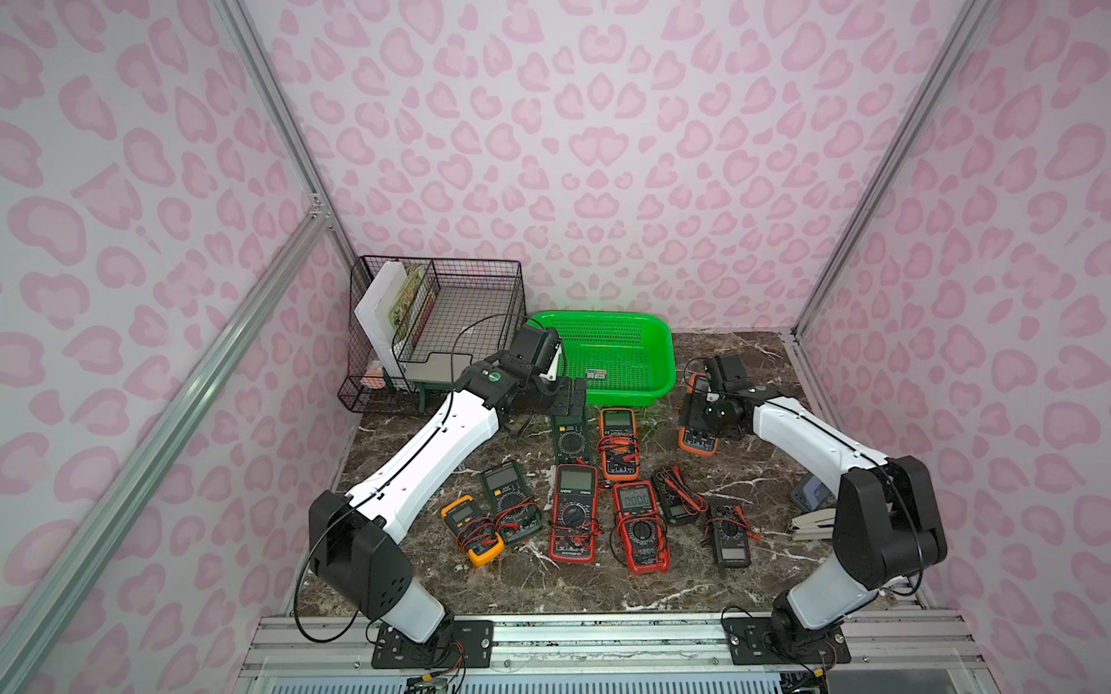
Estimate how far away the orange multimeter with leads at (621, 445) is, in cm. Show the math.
Physical size ≈ 17.2 cm
Edges: (621, 408), (621, 482)
Size in pixels = 482 − 408 = 74 px
Focal length ≈ 430 px
Depth = focal length × physical size ÷ size in pixels = 430 × 17.2 ÷ 74 = 99.9 cm
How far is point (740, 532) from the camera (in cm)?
83.6
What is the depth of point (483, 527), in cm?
84.4
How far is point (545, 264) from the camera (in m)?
1.100
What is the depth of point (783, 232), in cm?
103.3
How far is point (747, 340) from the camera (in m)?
1.220
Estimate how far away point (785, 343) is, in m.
1.234
